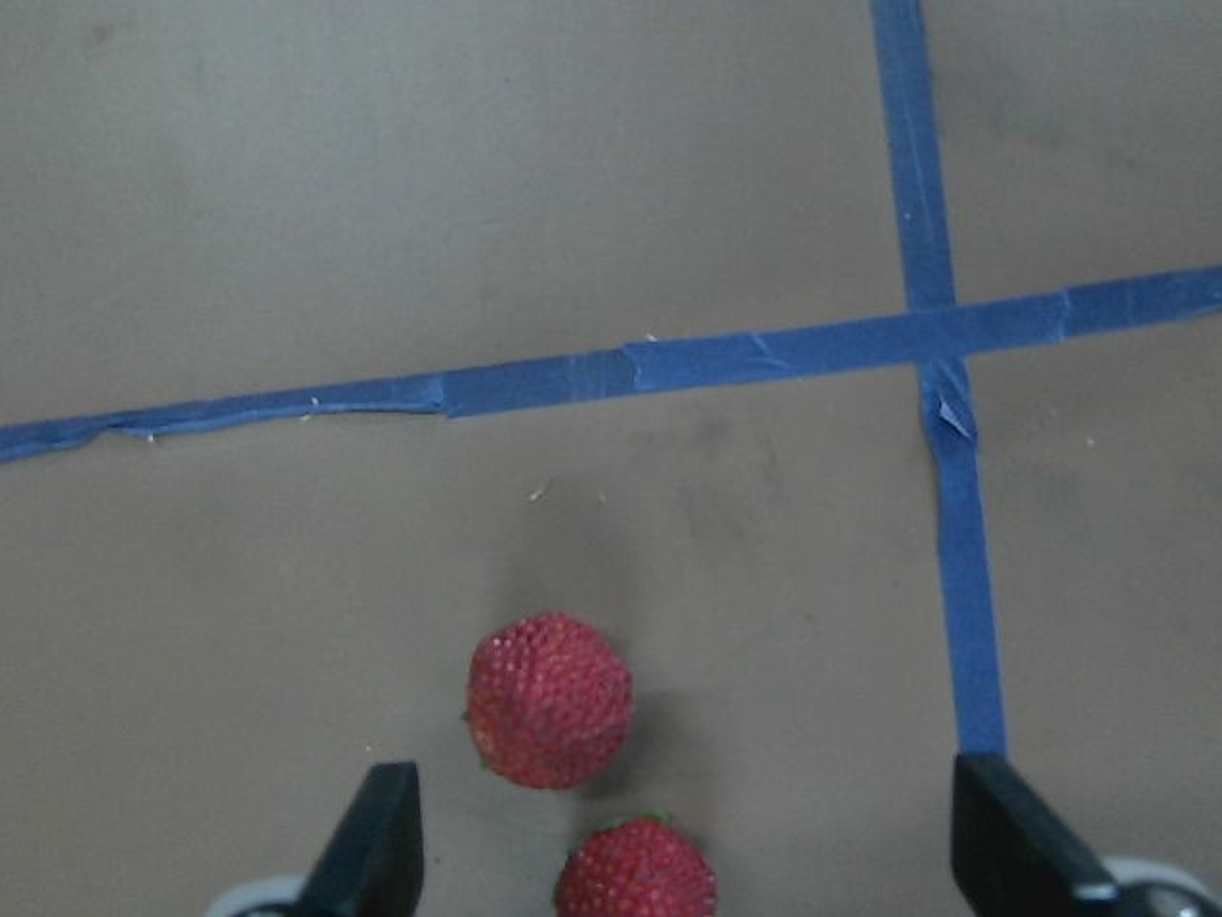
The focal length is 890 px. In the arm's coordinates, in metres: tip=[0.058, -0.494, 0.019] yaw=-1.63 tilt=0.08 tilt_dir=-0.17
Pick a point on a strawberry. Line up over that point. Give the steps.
Strawberry: at (548, 688)
Where the gripper would land: (671, 732)
Gap right in the picture ≈ -0.023 m
Gap up in the picture ≈ 0.019 m
Picture right, in the arm's axes = (cos(yaw), sin(yaw)) = (cos(-1.63), sin(-1.63)) = (-0.059, -0.998)
Picture up, in the arm's axes = (-sin(yaw), cos(yaw)) = (0.998, -0.059)
Move = gap right × picture right + gap up × picture up = -0.023 × (-0.059, -0.998) + 0.019 × (0.998, -0.059) = (0.020, 0.022) m
Target = tip + move = (0.058, -0.494) + (0.020, 0.022) = (0.078, -0.472) m
Length of the move = √(0.020² + 0.022²) = 0.030 m
Lined up already (within 0.02 m)? 0.030 ≥ 0.02, so no
